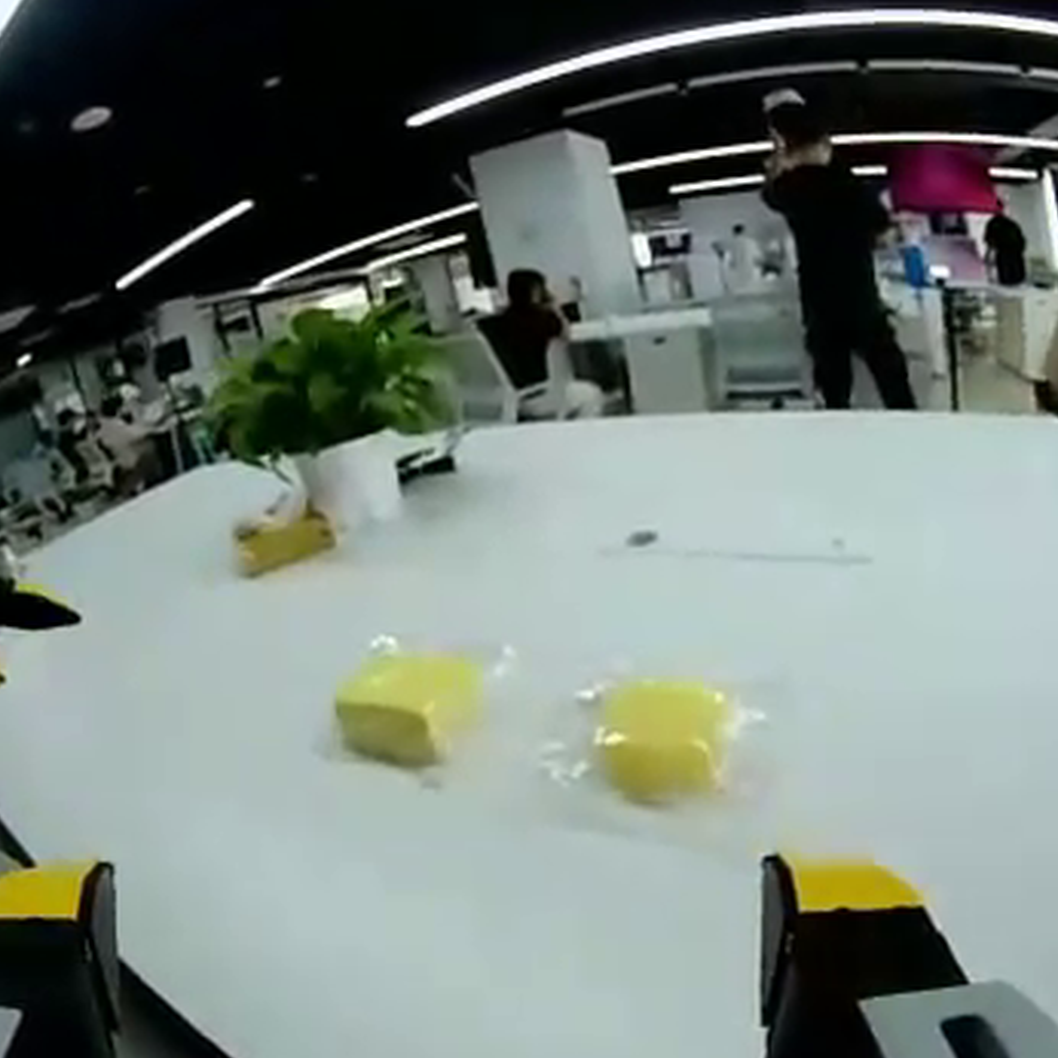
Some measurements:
Prompt: If the image were mistakenly rotated a full 360 degrees, which side of centre would the potted plant located at 316,399 land on, right or left?
Response: left

Prompt: If the image is revealed gradually from the bottom up, which of the yellow silicone block located at 405,704 or the potted plant located at 316,399 appears last?
Response: the potted plant

